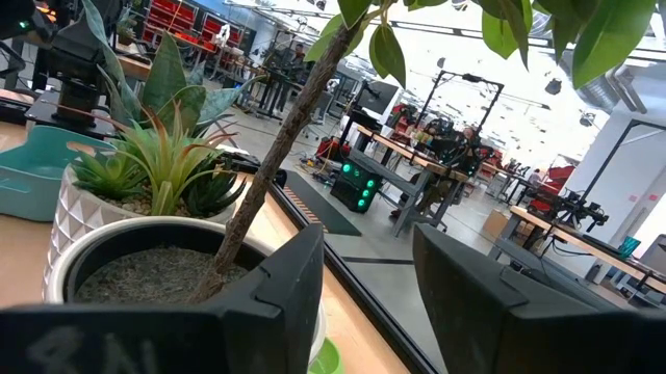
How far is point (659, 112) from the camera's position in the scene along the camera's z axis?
136.19 inches

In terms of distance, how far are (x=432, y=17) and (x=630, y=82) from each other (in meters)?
2.200

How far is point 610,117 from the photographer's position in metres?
3.623

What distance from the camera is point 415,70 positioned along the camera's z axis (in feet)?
13.624

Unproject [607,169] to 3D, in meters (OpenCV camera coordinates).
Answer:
(3.053, -0.189, 3.665)

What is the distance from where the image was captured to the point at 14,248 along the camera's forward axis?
0.997ft

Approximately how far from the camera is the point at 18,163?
0.428 meters

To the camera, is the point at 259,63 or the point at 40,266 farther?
the point at 259,63

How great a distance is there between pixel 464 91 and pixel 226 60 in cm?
274.6

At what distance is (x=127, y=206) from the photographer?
0.784 ft

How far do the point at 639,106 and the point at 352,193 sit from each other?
10.898 feet

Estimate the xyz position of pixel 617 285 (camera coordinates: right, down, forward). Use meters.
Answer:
(1.920, 0.663, 2.221)

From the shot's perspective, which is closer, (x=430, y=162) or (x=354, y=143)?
(x=430, y=162)

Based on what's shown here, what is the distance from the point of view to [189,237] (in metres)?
0.220

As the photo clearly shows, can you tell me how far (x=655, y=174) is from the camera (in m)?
3.476

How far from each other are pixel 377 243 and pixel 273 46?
2846 mm

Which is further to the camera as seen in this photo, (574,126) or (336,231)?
(574,126)

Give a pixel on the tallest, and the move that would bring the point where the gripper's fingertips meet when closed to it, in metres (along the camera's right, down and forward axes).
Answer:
[156,271], offset (-0.111, 0.030, 0.081)
